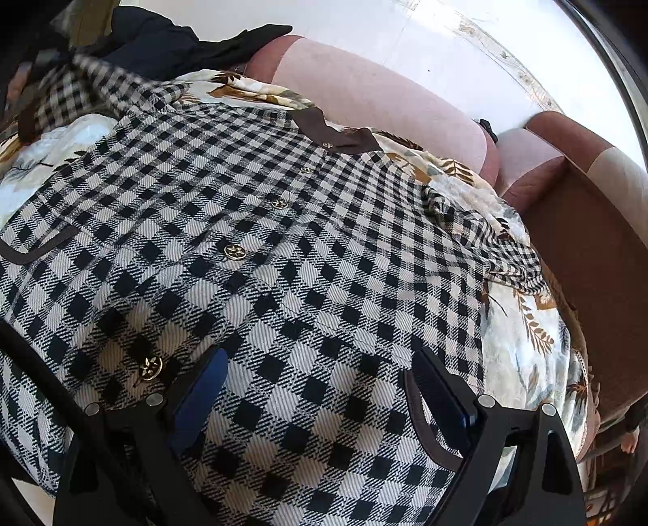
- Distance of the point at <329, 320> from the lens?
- Approx. 5.9 inches
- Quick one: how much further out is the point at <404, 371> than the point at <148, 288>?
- Approx. 1.2 inches
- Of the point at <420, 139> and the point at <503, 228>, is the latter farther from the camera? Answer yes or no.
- No
